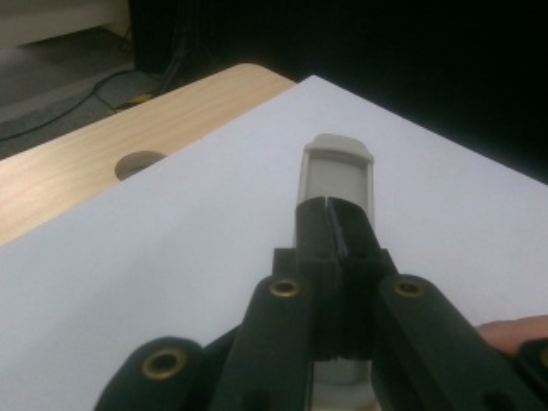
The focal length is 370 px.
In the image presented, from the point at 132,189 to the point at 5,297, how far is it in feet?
0.352

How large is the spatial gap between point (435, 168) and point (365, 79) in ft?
0.996

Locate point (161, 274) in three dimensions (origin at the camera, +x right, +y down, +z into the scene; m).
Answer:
(-0.072, 0.045, 0.241)

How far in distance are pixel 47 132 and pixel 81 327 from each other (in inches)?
54.61

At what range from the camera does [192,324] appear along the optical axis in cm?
22.1

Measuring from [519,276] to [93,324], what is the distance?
0.999 ft

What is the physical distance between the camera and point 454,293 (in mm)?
263

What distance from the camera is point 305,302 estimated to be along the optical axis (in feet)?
0.232

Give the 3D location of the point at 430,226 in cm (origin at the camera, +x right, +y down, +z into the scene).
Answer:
(13.3, 1.8, 31.0)

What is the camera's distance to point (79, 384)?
0.626 feet

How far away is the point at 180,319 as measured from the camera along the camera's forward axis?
0.222m

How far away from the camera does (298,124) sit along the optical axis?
0.391 meters

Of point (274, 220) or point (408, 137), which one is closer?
point (274, 220)

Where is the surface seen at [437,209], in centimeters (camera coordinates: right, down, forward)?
(14.7, 0.4, 32.6)

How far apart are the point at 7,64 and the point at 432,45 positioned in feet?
5.787

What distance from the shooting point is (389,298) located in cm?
7.1

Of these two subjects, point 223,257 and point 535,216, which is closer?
point 223,257

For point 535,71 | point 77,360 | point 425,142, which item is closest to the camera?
point 77,360

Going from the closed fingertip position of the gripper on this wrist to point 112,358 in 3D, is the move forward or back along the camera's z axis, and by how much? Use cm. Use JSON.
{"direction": "forward", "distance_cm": 8.8}

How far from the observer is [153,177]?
0.991 feet

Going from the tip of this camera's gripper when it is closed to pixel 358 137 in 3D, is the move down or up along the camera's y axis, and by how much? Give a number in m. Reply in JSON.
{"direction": "up", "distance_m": 0.079}

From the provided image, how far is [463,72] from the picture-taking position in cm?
53.5

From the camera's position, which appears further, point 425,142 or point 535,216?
point 425,142

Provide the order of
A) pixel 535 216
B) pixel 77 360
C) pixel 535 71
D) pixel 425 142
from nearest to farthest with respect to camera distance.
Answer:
pixel 77 360 < pixel 535 216 < pixel 425 142 < pixel 535 71

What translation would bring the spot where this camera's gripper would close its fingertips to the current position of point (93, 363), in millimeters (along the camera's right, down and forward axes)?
(-109, 76, 86)

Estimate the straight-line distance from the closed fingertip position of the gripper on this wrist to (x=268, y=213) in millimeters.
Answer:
181

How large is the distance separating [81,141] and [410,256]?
0.309m
